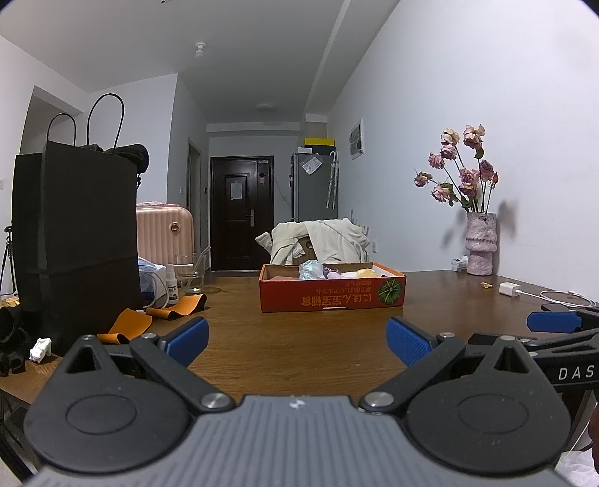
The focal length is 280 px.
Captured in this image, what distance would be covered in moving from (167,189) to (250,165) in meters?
2.423

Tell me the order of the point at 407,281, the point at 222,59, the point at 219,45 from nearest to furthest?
the point at 407,281 < the point at 219,45 < the point at 222,59

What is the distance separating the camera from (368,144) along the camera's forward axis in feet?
7.505

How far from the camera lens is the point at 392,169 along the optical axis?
1867 millimetres

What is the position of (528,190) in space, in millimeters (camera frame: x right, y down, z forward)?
(802, -207, 715)

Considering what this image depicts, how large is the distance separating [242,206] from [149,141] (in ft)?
8.205

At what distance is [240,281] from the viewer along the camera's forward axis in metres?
0.867

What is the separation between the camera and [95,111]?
8.088 ft

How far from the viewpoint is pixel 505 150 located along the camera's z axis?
79.9 centimetres

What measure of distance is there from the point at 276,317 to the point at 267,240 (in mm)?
1000

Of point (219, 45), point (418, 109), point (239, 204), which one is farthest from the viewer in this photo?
point (239, 204)

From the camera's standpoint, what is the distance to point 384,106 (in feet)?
6.160

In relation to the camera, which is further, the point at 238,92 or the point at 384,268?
the point at 238,92

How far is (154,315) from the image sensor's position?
1.672ft

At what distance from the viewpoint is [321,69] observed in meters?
2.583

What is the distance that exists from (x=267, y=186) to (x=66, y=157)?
4.844 metres

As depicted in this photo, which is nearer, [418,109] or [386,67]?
[418,109]

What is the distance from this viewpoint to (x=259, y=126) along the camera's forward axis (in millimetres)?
4611

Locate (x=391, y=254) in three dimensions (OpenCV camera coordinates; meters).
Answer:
(0.672, 0.029, 1.960)

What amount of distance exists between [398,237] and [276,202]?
348.9 cm

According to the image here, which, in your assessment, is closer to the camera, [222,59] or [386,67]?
[386,67]

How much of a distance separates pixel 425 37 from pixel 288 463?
183.4 centimetres

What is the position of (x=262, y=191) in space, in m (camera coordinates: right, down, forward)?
(-0.668, -1.063, 5.025)
